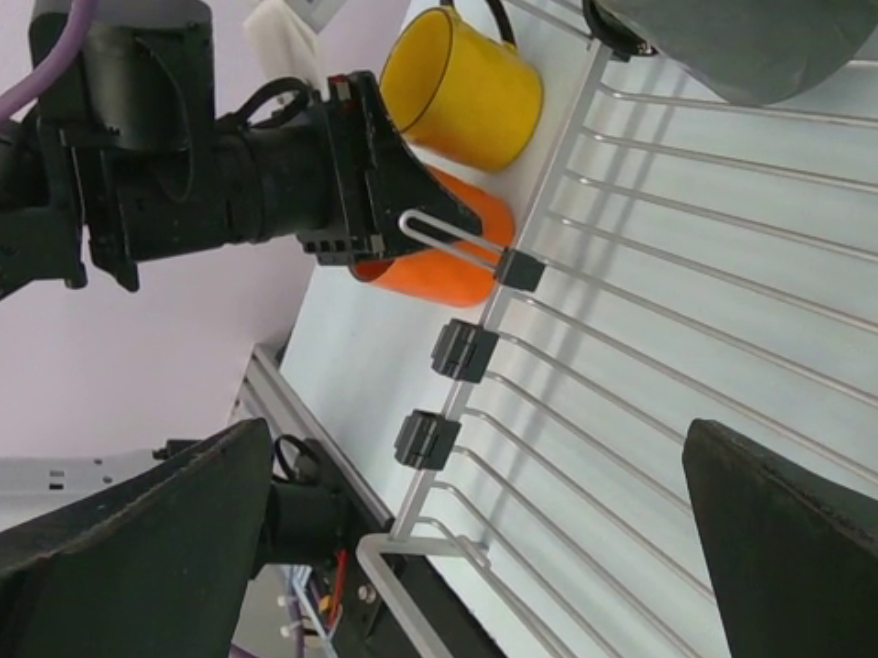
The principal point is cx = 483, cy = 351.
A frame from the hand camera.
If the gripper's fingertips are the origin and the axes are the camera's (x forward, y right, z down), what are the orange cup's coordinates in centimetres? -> (30.7, -3.4, -6.6)
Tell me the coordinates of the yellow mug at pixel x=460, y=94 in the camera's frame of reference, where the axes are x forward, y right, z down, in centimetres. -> (45.0, -1.4, -16.1)
